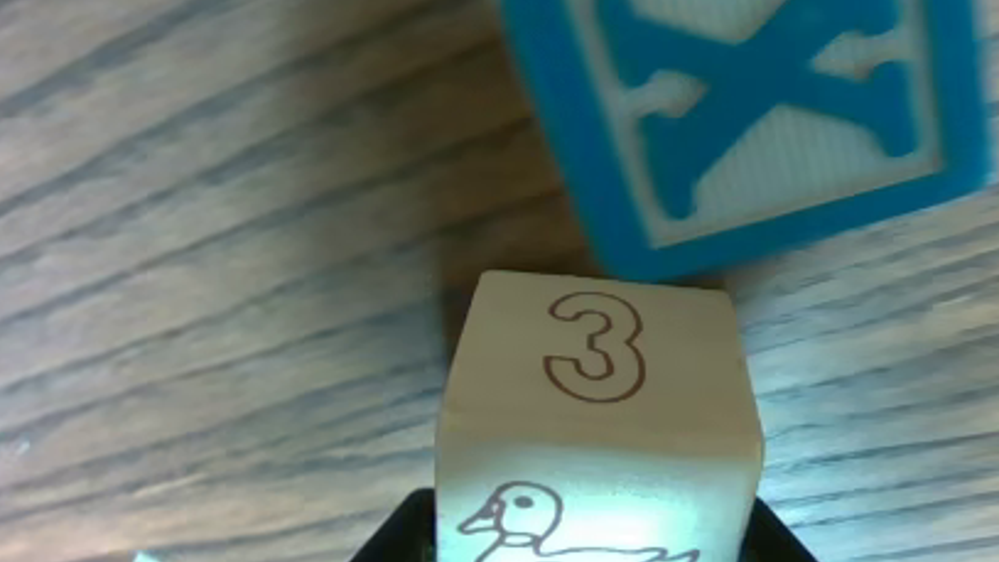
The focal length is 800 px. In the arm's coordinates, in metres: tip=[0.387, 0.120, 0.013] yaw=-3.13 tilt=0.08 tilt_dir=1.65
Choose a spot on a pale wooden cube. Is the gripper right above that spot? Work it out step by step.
Pale wooden cube: pixel (600, 420)
Going straight down, the gripper lands at: (610, 534)
Offset right in the image: about -0.001 m
Offset up in the image: about 0.025 m
Image right, in the arm's axes = (cos(yaw), sin(yaw)) = (cos(-3.13), sin(-3.13)) = (-1.000, -0.012)
Image up, in the arm's axes = (-sin(yaw), cos(yaw)) = (0.012, -1.000)
Move = offset right * image right + offset up * image up = -0.001 * (-1.000, -0.012) + 0.025 * (0.012, -1.000) = (0.001, -0.025) m
Target = tip + move = (0.387, 0.120) + (0.001, -0.025) = (0.388, 0.095) m
Length of the move = sqrt(0.001^2 + (-0.025)^2) = 0.025 m
Lined up (within 0.02 m)? 0.025 >= 0.02, so no
